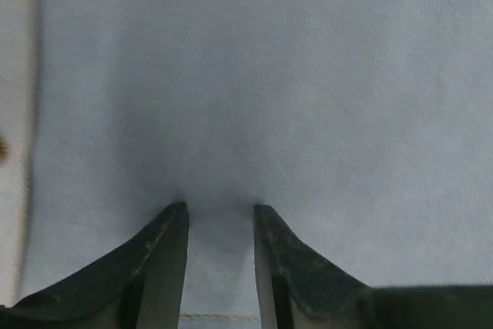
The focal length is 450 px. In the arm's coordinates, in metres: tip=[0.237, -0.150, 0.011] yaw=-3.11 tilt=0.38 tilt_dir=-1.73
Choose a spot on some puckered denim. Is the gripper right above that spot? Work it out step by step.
Puckered denim: pixel (326, 52)
Spot straight below the gripper: (218, 211)
Offset right in the image ≈ 0.031 m
Offset up in the image ≈ 0.053 m
Image right, in the arm's axes = (cos(yaw), sin(yaw)) = (cos(-3.11), sin(-3.11)) = (-1.000, -0.032)
Image up, in the arm's axes = (-sin(yaw), cos(yaw)) = (0.032, -1.000)
Move = offset right * image right + offset up * image up = 0.031 * (-1.000, -0.032) + 0.053 * (0.032, -1.000) = (-0.029, -0.054) m
New position = tip + move = (0.237, -0.150) + (-0.029, -0.054) = (0.208, -0.204) m
Distance to move = sqrt((-0.029)^2 + (-0.054)^2) = 0.061 m
Lined up (within 0.02 m)? 0.061 >= 0.02, so no
